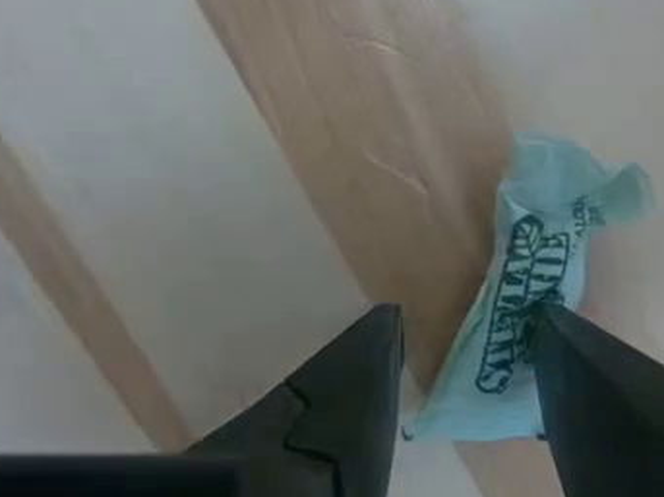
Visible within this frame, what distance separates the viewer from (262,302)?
10.5 cm

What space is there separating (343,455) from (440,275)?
0.05 metres

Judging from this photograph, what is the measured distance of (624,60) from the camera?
0.10 meters

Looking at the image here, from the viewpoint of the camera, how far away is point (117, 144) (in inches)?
3.89

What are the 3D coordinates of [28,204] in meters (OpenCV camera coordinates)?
(-0.045, -0.007, 0.100)

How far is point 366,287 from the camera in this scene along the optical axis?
0.11m

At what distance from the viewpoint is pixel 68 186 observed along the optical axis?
0.327 feet

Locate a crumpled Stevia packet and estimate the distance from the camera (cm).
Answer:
(531, 287), 10.2 cm

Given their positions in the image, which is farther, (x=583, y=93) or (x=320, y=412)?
(x=583, y=93)

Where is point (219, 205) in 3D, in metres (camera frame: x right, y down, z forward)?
(-0.017, -0.007, 0.102)

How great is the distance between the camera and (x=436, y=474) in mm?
114

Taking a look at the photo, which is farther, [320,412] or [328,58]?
[328,58]

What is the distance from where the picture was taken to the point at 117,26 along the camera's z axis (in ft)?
0.31

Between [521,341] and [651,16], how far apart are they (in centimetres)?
5.9

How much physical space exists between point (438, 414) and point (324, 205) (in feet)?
0.13

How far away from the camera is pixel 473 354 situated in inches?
4.11
